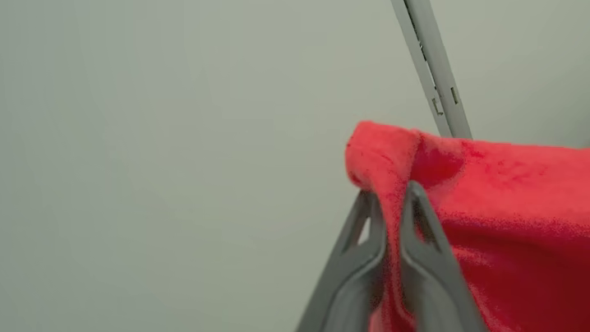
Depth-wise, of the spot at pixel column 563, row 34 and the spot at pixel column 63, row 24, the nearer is the spot at pixel column 63, row 24.
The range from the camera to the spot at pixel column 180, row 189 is sixty centimetres.
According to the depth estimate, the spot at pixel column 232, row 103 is sixty-one centimetres from the camera.
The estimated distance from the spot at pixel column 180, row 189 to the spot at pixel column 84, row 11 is twenty-four centimetres.
